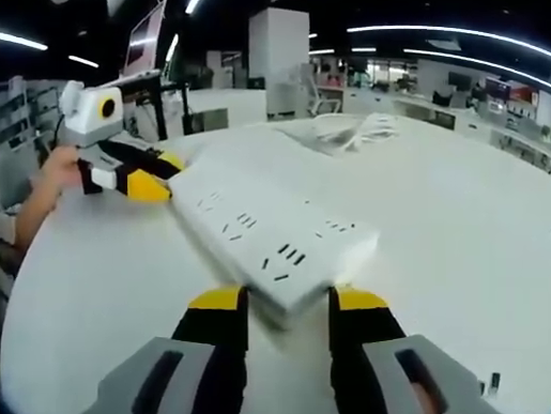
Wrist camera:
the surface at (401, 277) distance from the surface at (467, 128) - 7.2 ft.
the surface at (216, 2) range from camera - 9.4 ft.
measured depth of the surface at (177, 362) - 0.2 ft.
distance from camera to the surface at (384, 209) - 0.7 ft.
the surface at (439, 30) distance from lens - 7.9 ft.
